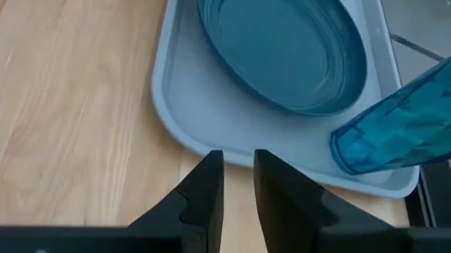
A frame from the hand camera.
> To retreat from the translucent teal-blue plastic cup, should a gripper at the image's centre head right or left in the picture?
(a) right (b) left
(b) left
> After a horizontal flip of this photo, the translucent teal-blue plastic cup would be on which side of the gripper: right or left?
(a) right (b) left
(b) left
